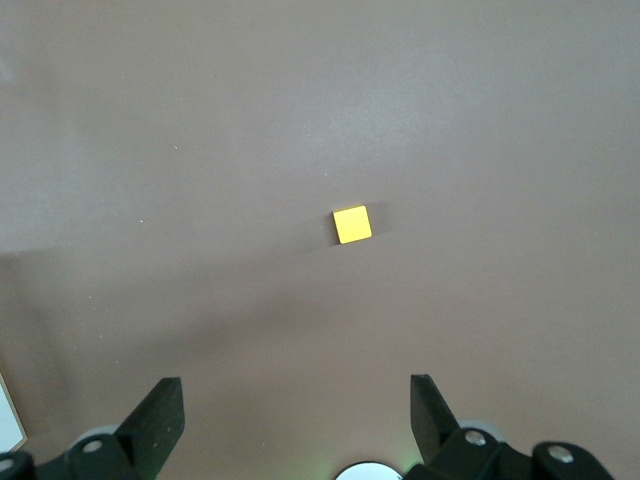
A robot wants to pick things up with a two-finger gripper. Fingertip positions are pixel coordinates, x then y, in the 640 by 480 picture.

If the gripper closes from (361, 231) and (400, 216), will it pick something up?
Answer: No

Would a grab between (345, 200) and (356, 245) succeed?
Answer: Yes

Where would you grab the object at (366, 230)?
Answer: [[330, 228], [372, 217]]

